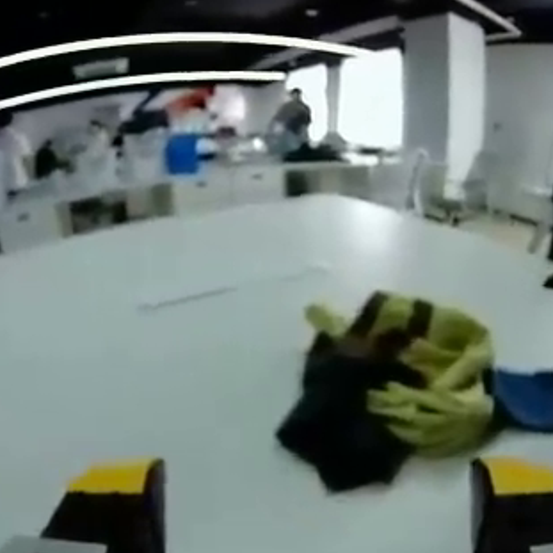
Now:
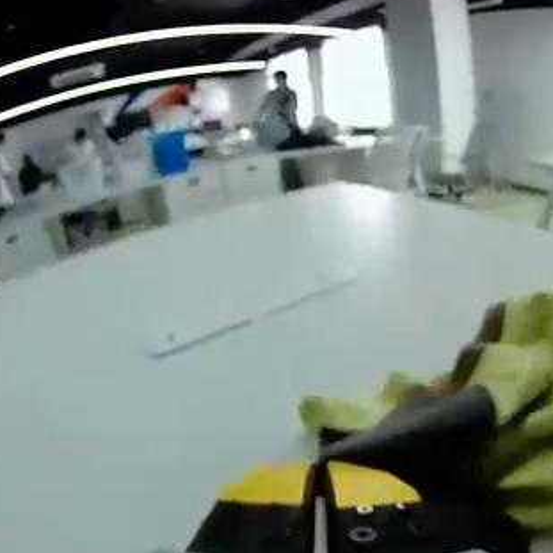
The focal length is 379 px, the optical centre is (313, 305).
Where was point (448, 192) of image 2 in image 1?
[446, 217]
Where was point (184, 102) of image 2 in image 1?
[201, 105]
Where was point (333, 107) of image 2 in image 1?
[345, 125]
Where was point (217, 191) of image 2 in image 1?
[223, 195]
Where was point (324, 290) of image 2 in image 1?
[294, 276]
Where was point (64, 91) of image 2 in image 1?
[87, 82]
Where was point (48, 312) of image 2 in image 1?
[59, 275]
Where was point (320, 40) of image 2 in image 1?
[340, 57]
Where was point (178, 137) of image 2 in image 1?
[192, 140]
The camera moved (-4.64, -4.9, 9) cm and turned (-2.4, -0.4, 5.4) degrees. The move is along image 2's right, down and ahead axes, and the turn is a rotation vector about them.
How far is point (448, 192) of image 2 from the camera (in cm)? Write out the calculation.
Same point in image 1: (446, 217)
Lens distortion: too large to triangulate
Depth by eye ≈ 346.7 cm
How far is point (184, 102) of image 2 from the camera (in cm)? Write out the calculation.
Same point in image 1: (201, 105)
Lens distortion: too large to triangulate
Depth by eye ≈ 530.3 cm
